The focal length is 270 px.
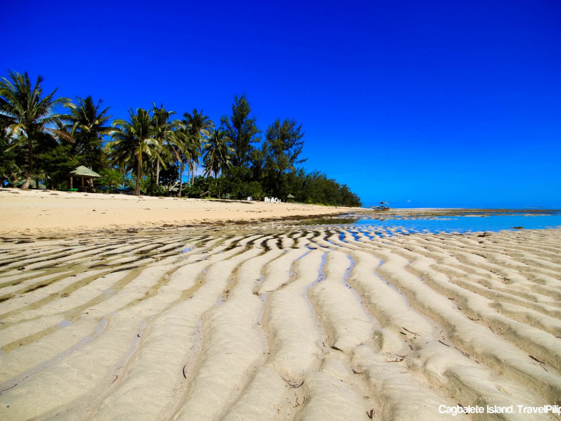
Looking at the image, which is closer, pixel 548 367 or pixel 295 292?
pixel 548 367

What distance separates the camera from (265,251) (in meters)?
5.19

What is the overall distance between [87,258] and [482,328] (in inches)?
197

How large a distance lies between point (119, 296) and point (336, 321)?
80.7 inches

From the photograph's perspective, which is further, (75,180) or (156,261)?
(75,180)

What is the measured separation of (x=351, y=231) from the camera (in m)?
8.98

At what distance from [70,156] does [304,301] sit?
109 feet

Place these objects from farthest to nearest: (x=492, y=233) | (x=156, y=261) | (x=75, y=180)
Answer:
(x=75, y=180)
(x=492, y=233)
(x=156, y=261)

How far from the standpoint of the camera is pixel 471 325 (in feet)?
6.63

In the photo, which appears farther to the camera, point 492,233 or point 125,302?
point 492,233

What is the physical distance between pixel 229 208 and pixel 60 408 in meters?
17.5

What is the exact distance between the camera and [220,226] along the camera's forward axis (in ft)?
34.1

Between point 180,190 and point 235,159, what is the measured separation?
36.7 ft

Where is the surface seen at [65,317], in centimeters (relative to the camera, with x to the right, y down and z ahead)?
(-167, 84, 220)

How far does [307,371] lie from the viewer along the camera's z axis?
1516 mm

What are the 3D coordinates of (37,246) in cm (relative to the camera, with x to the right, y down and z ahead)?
(-459, 68, 539)

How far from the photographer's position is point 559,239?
6151mm

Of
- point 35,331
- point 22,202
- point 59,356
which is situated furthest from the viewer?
point 22,202

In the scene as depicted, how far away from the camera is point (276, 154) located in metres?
37.1

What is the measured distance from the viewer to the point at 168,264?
3981 mm

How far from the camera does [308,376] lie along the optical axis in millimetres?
1462

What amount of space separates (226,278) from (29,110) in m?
28.9

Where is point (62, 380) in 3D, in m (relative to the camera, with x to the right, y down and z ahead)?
(-1.08, 0.85, 1.40)
